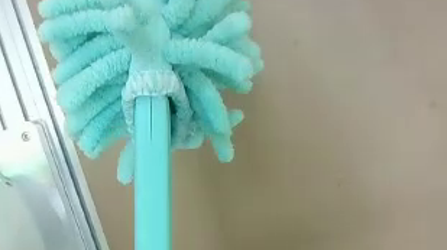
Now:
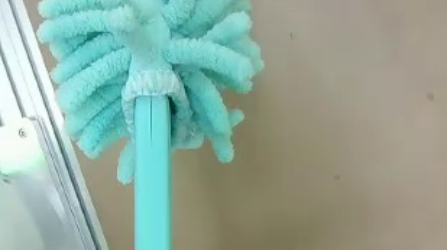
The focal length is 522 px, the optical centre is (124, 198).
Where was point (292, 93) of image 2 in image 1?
[295, 99]
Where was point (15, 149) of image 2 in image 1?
[17, 152]
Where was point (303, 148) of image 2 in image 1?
[305, 154]
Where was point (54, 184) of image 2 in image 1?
[56, 186]
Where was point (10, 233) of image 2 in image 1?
[12, 235]
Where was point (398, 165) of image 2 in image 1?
[400, 172]
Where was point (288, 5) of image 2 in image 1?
[292, 11]
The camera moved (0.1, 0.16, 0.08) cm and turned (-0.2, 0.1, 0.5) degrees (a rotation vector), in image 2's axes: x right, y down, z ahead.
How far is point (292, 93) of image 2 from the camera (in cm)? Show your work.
Same point in image 1: (295, 99)
Lens distortion: too large to triangulate
Depth by eye ~ 34.0 cm
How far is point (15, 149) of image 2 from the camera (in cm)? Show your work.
Same point in image 1: (17, 152)
Lens distortion: small
Corrected for the turn = (17, 152) rotated by (0.2, -0.1, -0.5) degrees = (16, 151)
Disparity in y = 151 - 149 = 2 px, too small to triangulate
Depth by eye ~ 55.8 cm
